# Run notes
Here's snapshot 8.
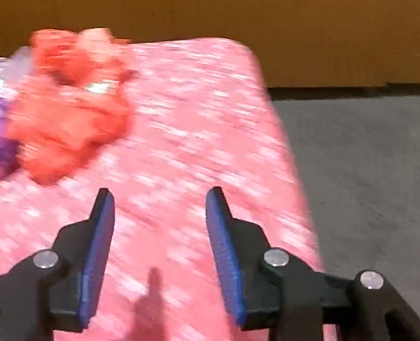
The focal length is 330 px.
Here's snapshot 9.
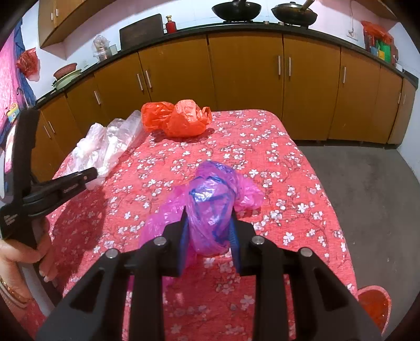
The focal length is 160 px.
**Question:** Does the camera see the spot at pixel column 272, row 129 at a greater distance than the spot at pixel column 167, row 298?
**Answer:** Yes

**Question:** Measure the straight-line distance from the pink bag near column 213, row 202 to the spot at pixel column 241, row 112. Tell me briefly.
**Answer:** Straight line: 267 mm.

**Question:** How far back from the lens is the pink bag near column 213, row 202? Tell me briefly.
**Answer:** Maybe 97 mm.

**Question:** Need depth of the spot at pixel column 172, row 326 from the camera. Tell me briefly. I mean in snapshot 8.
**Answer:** 169 mm from the camera.

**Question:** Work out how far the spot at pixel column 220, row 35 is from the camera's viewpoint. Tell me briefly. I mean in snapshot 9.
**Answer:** The camera is 572 mm from the spot at pixel column 220, row 35.

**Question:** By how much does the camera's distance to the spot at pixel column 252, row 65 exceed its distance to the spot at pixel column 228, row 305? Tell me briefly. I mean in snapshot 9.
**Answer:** By about 572 mm.

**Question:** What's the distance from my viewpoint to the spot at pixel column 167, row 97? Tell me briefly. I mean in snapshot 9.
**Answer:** Roughly 825 mm from the viewpoint.

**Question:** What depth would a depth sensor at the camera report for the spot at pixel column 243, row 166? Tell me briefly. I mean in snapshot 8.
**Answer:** Close to 252 mm.

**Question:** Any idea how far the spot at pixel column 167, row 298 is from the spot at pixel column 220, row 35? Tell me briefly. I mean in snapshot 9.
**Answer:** Close to 896 mm.

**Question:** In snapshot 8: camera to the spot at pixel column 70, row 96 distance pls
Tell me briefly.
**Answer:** Estimated at 245 mm.

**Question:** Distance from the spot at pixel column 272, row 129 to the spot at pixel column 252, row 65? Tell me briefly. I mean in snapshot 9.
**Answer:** I get 623 mm.

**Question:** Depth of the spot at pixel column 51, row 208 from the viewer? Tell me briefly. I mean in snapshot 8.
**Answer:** Around 229 mm.

